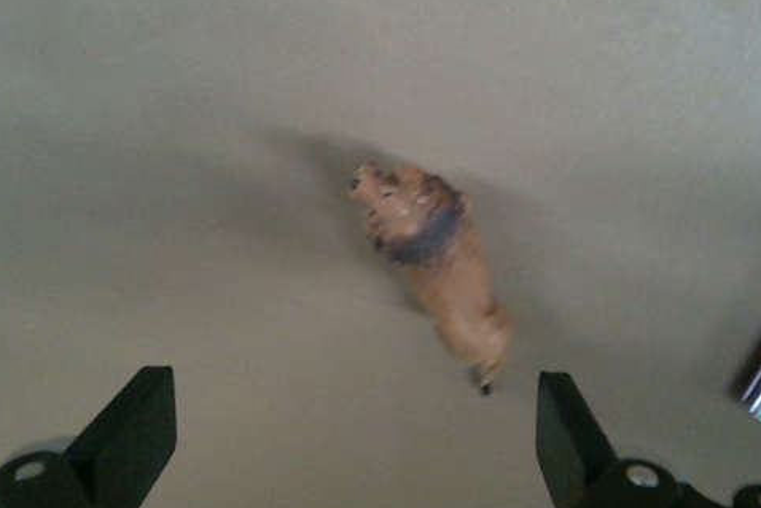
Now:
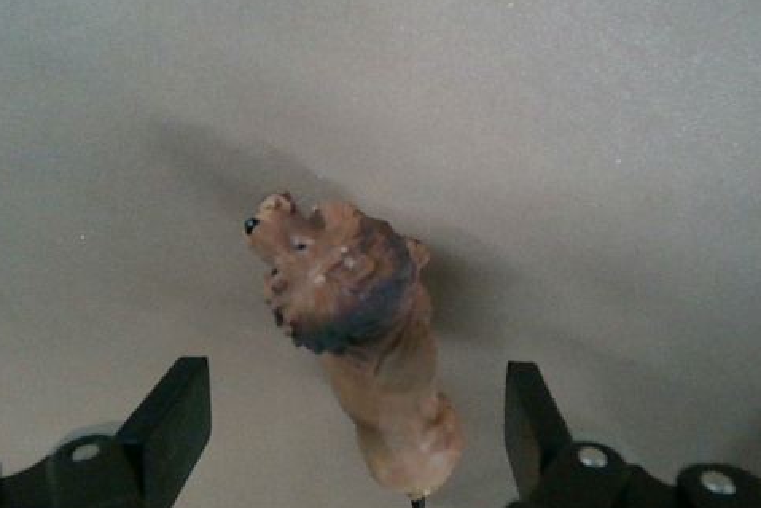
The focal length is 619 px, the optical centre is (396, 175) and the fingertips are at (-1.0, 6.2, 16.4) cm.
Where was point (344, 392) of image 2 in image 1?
[422, 291]
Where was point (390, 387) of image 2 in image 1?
[455, 286]
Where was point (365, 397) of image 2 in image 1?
[437, 293]
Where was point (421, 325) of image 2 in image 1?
[472, 243]
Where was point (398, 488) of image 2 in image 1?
[469, 360]
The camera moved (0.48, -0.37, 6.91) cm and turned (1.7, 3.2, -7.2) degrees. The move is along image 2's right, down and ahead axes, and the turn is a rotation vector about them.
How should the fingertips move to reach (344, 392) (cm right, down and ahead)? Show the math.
Same point in image 1: (422, 291)
Lens distortion: small
With the camera's turn undone = (422, 291) rotated by (-1.7, -3.2, 7.2) degrees = (372, 310)
Shift in y = 310 − 392 = -82 px
Pixels from centre = 310 − 175 = 135 px
Depth = (focal length × move down − pixels from centre × move ahead) ÷ shift = (619 × (-0.37) − 135 × 6.91) ÷ (-82) = (-229.03 − 932.85) ÷ (-82) = -1161.88 ÷ (-82) = 14.2 cm
Right of the camera = (x − centre x) × depth ÷ focal length = (344 − 396) × 14.2 ÷ 619 = -1.2 cm
Down from the camera = (y − centre y) × depth ÷ focal length = (392 − 175) × 14.2 ÷ 619 = 5.0 cm
Offset = (right, down, depth) − fingertips = (-1.2, 5.0, 14.2) − (-1.0, 6.2, 16.4) = (-0.2, -1.2, -2.2) cm
Is that point where the fingertips would close? maybe
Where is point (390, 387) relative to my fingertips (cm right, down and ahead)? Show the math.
Same point in image 1: (455, 286)
Lens distortion: small
With the camera's turn undone = (455, 286) rotated by (-1.7, -3.2, 7.2) degrees = (405, 309)
Shift in y = 309 − 387 = -78 px
Pixels from centre = 309 − 175 = 134 px
Depth = (focal length × move down − pixels from centre × move ahead) ÷ shift = (619 × (-0.37) − 134 × 6.91) ÷ (-78) = (-229.03 − 925.94) ÷ (-78) = -1154.97 ÷ (-78) = 14.8 cm
Right of the camera = (x − centre x) × depth ÷ focal length = (390 − 396) × 14.8 ÷ 619 = -0.1 cm
Down from the camera = (y − centre y) × depth ÷ focal length = (387 − 175) × 14.8 ÷ 619 = 5.1 cm
Offset = (right, down, depth) − fingertips = (-0.1, 5.1, 14.8) − (-1.0, 6.2, 16.4) = (0.9, -1.1, -1.6) cm
Is that point where the fingertips would close? maybe
